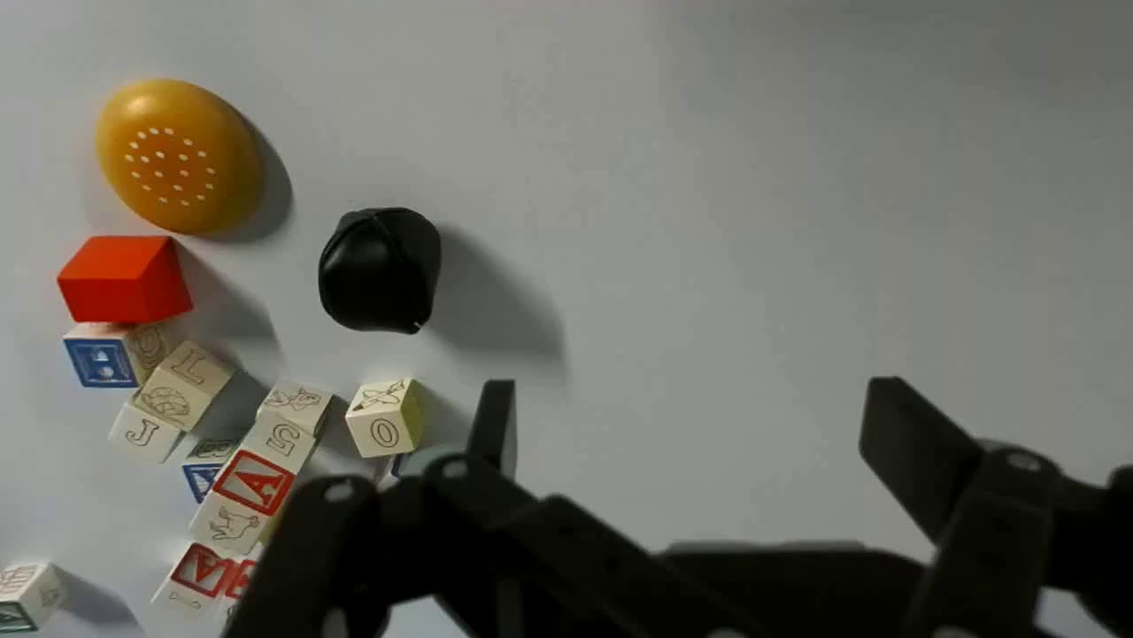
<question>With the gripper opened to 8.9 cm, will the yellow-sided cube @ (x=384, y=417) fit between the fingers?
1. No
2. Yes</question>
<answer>2. Yes</answer>
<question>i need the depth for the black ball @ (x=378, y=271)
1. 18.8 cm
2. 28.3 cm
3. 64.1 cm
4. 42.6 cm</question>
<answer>2. 28.3 cm</answer>
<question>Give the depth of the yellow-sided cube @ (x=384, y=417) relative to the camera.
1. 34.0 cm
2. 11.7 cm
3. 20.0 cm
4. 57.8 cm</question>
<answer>1. 34.0 cm</answer>
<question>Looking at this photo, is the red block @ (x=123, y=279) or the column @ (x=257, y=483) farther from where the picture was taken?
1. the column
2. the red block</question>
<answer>1. the column</answer>
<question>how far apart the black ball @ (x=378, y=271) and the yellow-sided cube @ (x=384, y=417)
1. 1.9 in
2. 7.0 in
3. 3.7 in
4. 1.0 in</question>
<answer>3. 3.7 in</answer>
